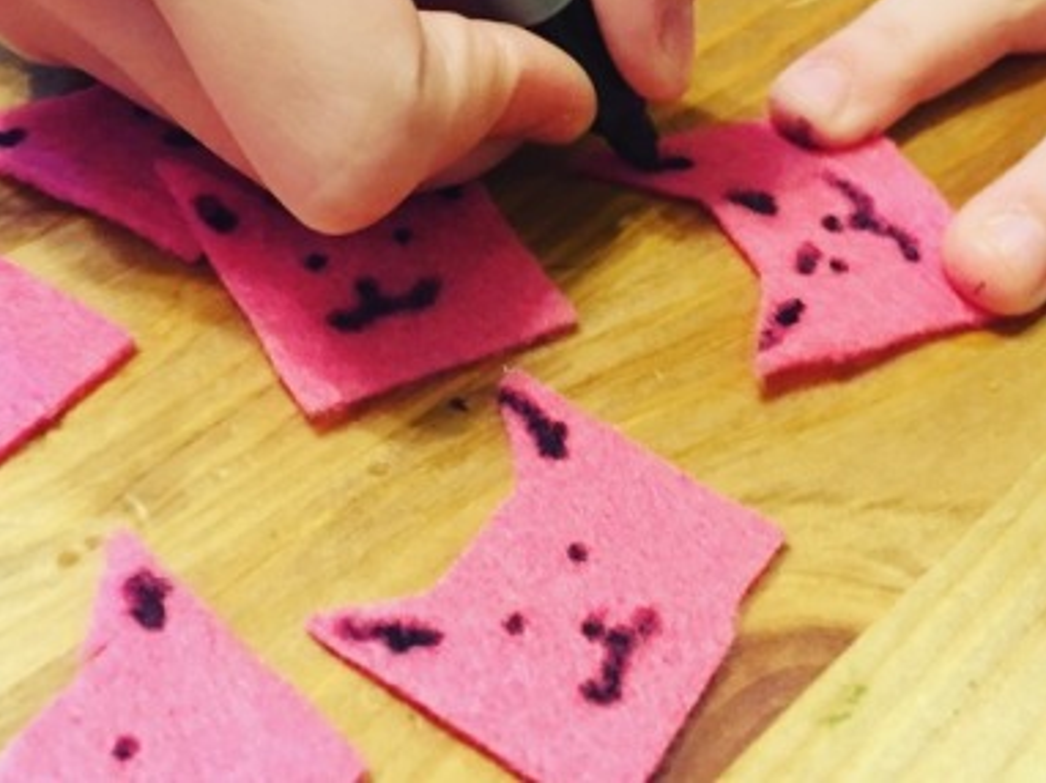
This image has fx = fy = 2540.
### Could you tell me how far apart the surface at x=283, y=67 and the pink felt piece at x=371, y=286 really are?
They're about 3.3 cm apart.

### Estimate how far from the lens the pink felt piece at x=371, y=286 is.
Roughly 28.6 cm from the viewpoint.

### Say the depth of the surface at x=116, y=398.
Somewhere near 27.2 cm.

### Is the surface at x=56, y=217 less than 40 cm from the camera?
Yes.

